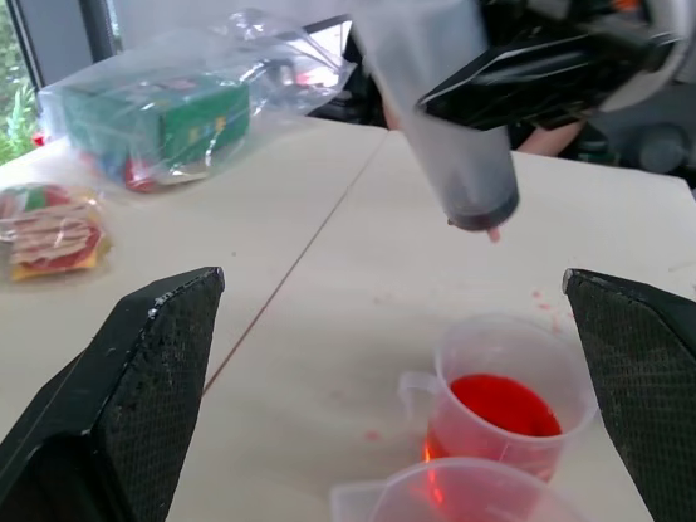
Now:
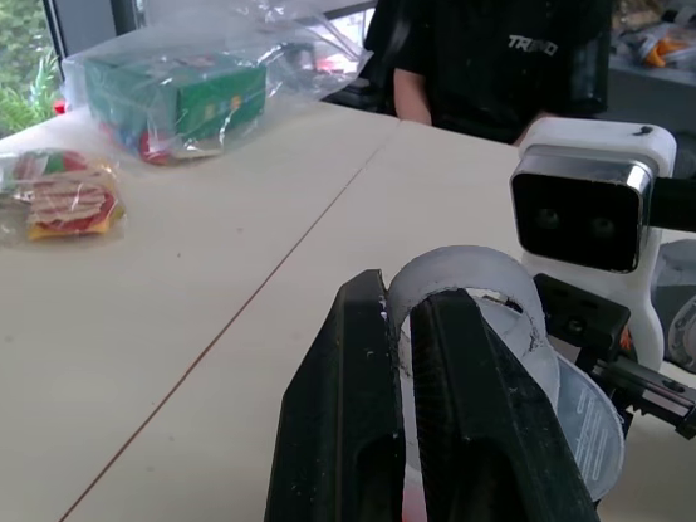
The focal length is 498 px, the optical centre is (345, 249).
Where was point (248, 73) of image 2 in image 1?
[230, 93]
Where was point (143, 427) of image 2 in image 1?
hidden
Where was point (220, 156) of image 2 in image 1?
[207, 179]
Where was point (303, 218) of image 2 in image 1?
[297, 238]
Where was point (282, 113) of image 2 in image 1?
[267, 131]
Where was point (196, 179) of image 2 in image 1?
[184, 205]
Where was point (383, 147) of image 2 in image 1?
[374, 159]
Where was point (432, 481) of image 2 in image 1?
on the gripper
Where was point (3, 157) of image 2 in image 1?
out of view
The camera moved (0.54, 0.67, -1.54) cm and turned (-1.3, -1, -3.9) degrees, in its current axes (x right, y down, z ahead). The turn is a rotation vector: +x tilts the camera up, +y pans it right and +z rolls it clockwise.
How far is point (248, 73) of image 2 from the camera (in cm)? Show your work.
In image 1: (230, 93)
Lens distortion: small
With the camera's turn undone = (230, 93) rotated by (1.3, 1, 3.9) degrees = (250, 74)
Disparity in x = 250 - 248 = 2 px, too small to triangulate
Depth by eye ~ 60.1 cm
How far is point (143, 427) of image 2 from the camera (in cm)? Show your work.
In image 1: hidden, so can't triangulate
Depth by eye ~ 29.3 cm
